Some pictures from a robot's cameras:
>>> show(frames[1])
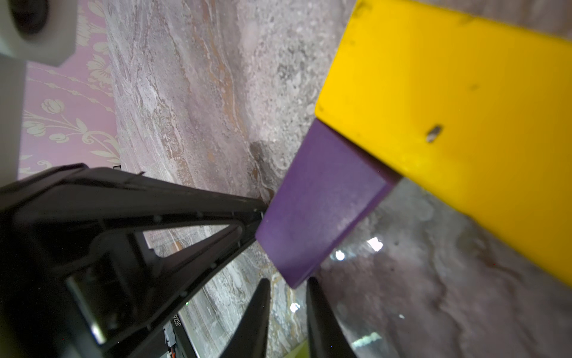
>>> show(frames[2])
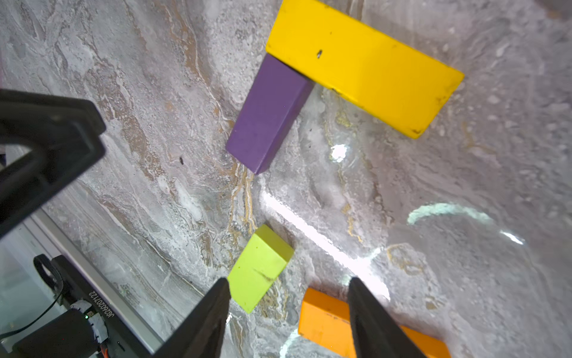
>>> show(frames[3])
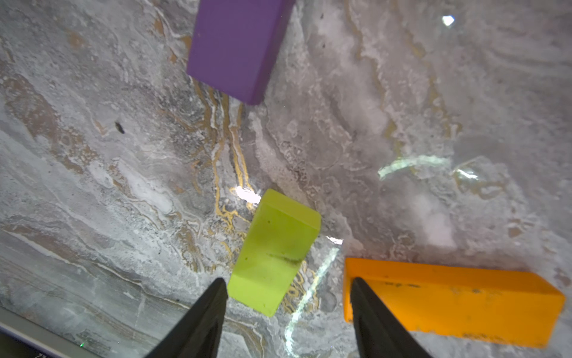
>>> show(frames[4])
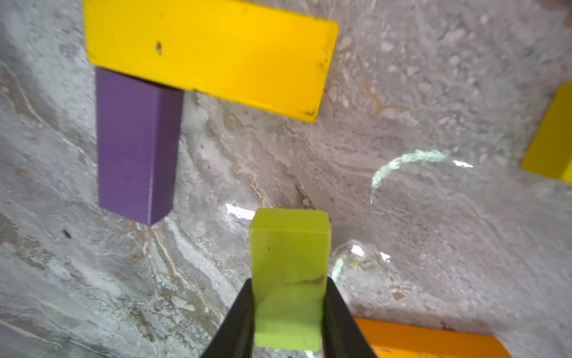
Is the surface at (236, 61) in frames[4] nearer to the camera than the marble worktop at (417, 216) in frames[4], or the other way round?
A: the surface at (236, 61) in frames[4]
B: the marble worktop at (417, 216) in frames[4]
A: the surface at (236, 61) in frames[4]

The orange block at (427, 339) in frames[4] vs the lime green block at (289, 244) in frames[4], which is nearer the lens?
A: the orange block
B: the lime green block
B: the lime green block

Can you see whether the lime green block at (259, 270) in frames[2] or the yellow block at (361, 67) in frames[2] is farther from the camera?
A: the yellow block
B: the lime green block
B: the lime green block

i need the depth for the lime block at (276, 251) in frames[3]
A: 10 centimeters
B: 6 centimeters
A: 10 centimeters

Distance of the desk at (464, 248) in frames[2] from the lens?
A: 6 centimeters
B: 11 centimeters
B: 11 centimeters

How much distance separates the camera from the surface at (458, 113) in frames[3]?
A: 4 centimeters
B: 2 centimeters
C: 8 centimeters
C: 8 centimeters

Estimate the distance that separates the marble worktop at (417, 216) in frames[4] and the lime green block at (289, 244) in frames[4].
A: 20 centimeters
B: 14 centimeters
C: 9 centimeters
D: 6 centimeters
D: 6 centimeters

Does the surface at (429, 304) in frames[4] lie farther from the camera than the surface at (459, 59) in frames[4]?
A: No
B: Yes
B: Yes

